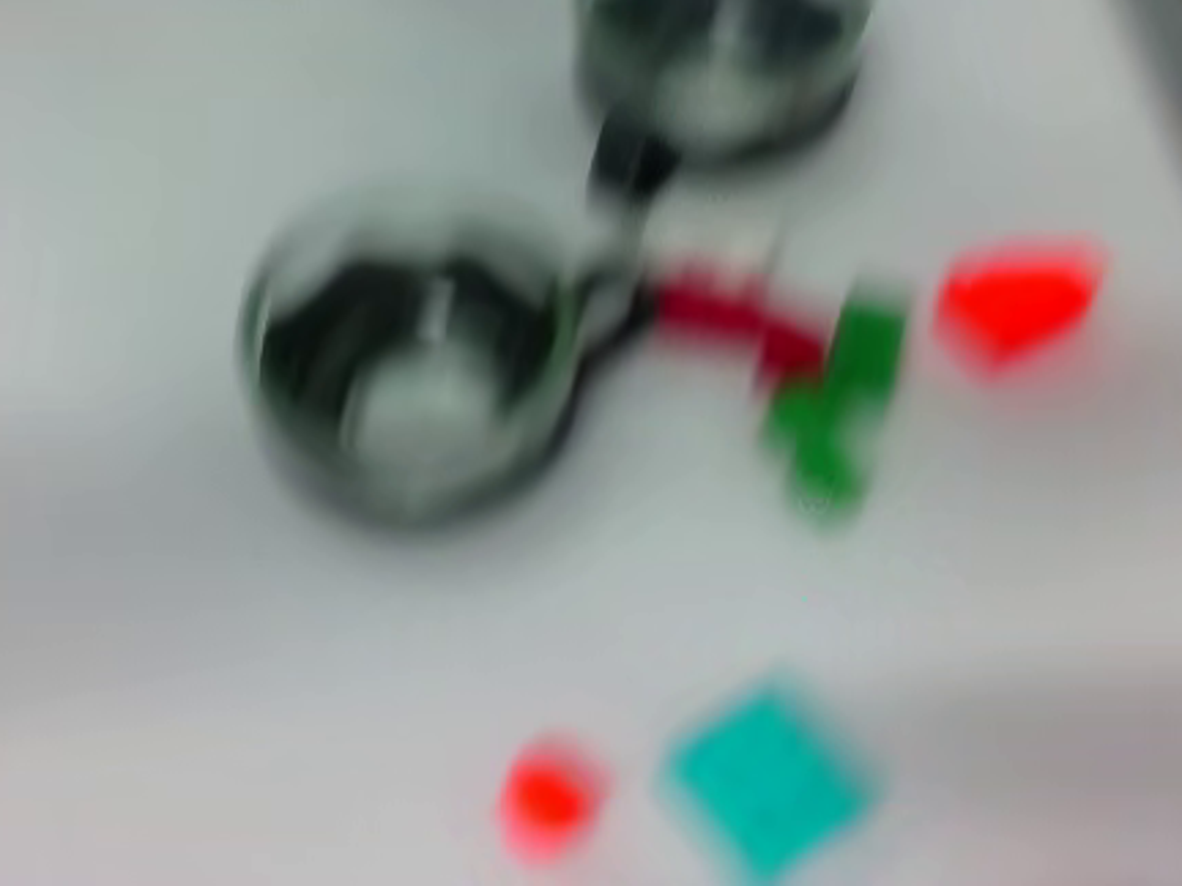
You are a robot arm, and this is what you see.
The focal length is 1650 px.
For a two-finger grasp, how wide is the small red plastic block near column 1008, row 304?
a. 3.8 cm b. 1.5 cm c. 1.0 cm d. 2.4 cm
a. 3.8 cm
